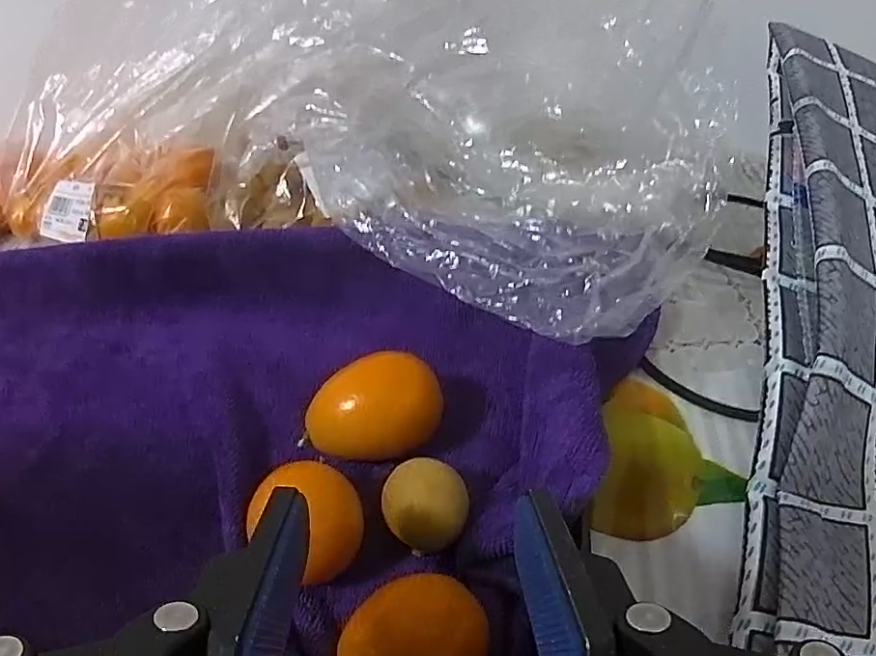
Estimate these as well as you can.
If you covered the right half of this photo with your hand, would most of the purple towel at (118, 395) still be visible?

Yes.

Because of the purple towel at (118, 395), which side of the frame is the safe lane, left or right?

Right.

